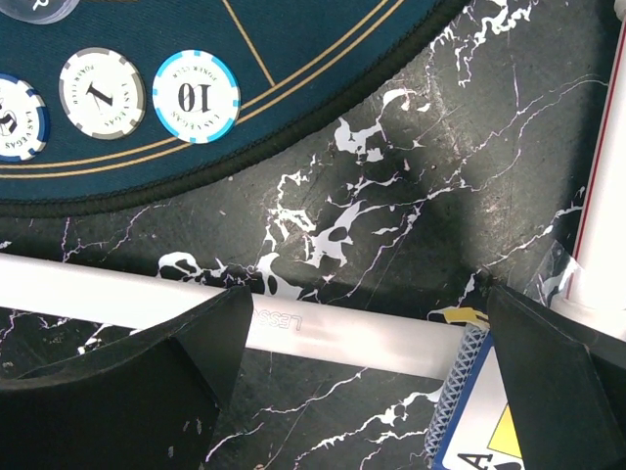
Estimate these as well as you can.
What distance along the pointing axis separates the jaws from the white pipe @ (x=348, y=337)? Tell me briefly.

Approximately 8mm.

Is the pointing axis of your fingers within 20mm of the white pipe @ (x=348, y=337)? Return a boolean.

false

